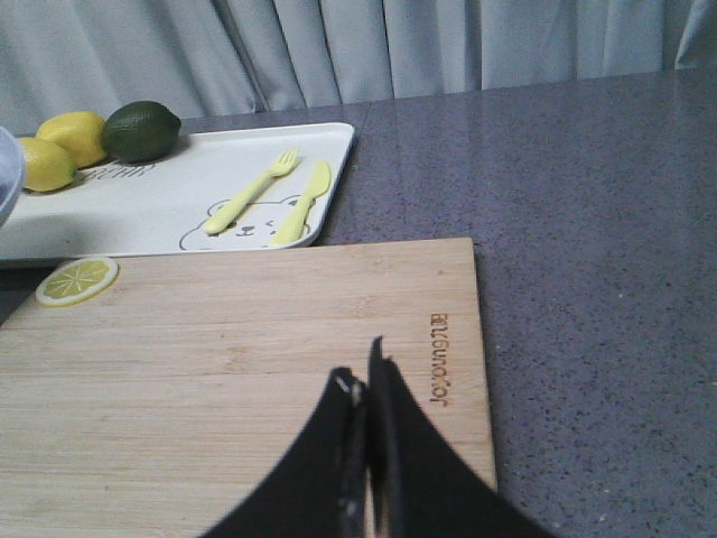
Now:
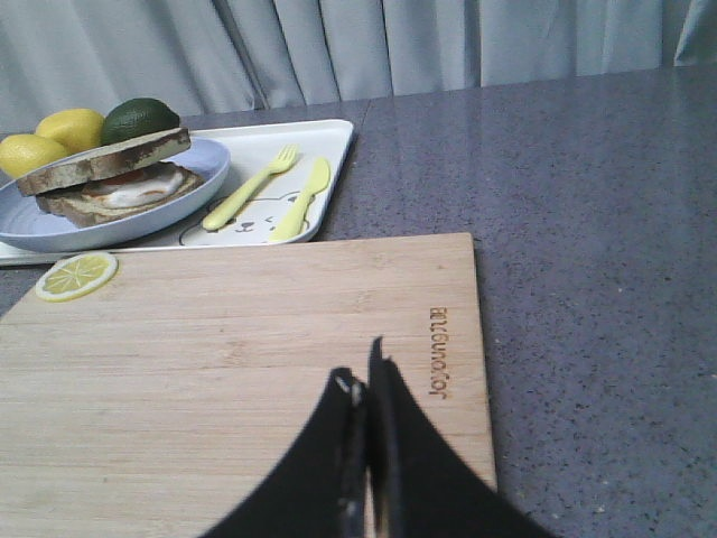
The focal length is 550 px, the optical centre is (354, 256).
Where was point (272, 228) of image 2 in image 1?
[273, 232]
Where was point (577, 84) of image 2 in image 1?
[578, 88]
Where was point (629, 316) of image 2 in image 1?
[629, 322]
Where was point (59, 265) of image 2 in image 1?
[60, 269]
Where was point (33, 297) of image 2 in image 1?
[34, 302]
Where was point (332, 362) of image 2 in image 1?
[332, 367]
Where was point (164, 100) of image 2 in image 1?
[165, 103]
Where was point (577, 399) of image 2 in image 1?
[578, 406]
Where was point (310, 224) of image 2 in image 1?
[311, 229]
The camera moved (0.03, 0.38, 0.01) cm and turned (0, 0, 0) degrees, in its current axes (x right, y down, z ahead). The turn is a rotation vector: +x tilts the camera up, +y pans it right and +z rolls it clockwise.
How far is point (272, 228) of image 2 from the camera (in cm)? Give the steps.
Same point in image 1: (273, 232)
Lens distortion: small
With the camera's turn undone = (273, 232) rotated by (0, 0, 0) degrees = (273, 232)
Parallax in y = 232 - 228 = 4 px, too small to triangulate
Depth: about 47.2 cm
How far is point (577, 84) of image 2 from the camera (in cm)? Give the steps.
Same point in image 1: (578, 88)
Lens distortion: small
With the camera's turn undone = (578, 88) rotated by (0, 0, 0) degrees = (578, 88)
Parallax in y = 88 - 84 = 4 px, too small to triangulate
Depth: about 66.7 cm
